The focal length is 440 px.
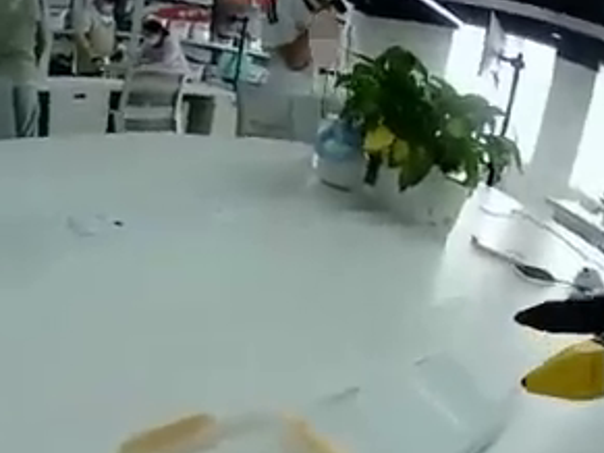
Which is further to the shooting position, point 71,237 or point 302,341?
point 71,237

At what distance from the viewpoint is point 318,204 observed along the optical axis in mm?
819

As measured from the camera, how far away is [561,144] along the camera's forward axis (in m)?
4.679

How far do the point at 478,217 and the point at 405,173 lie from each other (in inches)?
19.30

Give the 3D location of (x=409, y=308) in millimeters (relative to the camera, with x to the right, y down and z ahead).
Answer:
(131, 93, 512)

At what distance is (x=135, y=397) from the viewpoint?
268 millimetres

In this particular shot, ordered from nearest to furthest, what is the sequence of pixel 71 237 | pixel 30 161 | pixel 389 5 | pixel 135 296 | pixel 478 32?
pixel 135 296 → pixel 71 237 → pixel 30 161 → pixel 478 32 → pixel 389 5

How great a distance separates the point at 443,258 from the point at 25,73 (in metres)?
2.332

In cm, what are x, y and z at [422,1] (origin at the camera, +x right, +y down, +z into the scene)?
(189.8, -334.4, 570.4)

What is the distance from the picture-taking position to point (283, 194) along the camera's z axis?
83.6cm

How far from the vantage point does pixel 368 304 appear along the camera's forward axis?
1.622 ft

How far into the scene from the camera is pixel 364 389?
1.136 feet

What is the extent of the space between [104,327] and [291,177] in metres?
0.694

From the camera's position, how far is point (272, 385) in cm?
32.0

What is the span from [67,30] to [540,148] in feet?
19.045

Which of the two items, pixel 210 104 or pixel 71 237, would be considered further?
pixel 210 104

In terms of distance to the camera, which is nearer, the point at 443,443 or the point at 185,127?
the point at 443,443

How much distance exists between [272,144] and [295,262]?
861 millimetres

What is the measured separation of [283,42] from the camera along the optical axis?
1.650 m

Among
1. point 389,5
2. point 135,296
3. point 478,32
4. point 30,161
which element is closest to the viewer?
point 135,296

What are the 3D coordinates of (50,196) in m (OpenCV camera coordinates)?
(-0.367, -0.059, 0.580)

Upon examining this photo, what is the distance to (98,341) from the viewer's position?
31.1 cm

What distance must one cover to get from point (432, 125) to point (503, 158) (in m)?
0.171
